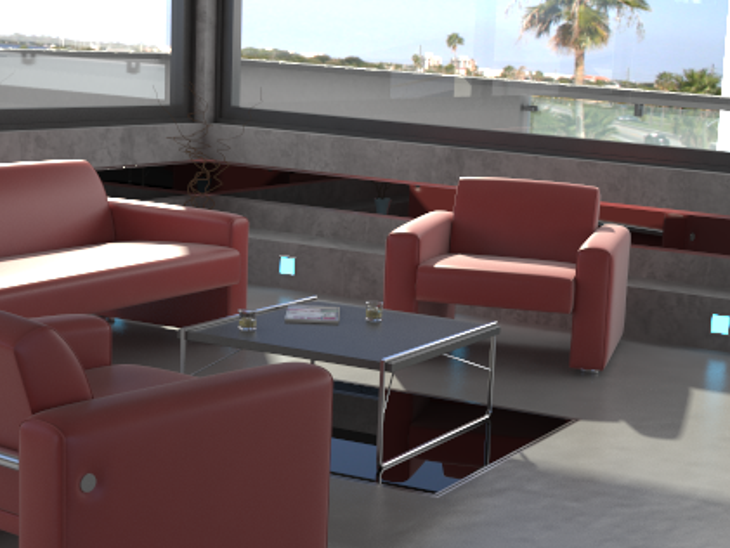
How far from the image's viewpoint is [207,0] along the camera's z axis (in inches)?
412

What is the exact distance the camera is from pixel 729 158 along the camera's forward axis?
8932 mm

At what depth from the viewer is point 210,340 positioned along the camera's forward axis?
6.34 metres

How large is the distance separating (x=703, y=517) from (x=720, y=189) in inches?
146

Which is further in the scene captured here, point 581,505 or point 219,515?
point 581,505

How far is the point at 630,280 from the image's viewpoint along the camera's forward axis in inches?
355

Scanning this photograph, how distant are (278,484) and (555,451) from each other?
6.72 feet

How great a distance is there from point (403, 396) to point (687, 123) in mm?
2962

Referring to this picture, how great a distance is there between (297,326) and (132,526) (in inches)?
98.0

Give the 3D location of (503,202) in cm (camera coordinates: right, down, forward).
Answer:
(77, -40, 854)

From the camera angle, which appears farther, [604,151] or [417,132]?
[417,132]

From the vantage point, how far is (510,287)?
7.70m

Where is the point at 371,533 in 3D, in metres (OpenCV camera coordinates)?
(0.02, 0.88, 5.23)

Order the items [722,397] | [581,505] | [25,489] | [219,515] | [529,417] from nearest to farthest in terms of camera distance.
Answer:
1. [25,489]
2. [219,515]
3. [581,505]
4. [529,417]
5. [722,397]

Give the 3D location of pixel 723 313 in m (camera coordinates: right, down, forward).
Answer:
(2.02, 0.22, 8.52)

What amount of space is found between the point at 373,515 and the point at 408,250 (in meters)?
2.66

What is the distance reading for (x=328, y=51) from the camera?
1027 cm

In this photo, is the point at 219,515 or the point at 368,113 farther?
the point at 368,113

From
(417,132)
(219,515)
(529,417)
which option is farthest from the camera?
(417,132)

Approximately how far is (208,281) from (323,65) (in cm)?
285

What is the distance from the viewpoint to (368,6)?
1008 cm

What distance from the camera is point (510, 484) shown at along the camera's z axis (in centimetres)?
584

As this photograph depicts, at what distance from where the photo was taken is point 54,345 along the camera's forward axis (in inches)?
162
